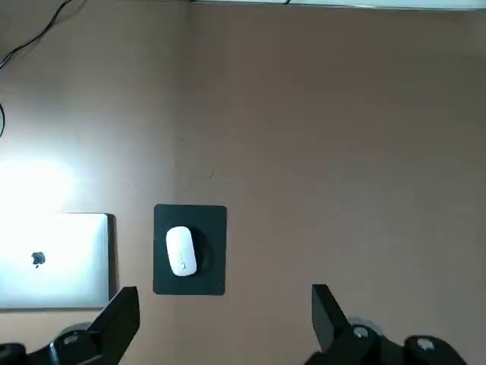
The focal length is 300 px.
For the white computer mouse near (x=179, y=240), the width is fifty-six millimetres.
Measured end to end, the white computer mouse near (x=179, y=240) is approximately one hundred eight millimetres.
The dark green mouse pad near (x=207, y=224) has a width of one hundred sixty-four millimetres.
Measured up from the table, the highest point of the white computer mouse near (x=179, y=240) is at thirty-one millimetres.
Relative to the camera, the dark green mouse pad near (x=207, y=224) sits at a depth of six hundred sixty-seven millimetres.
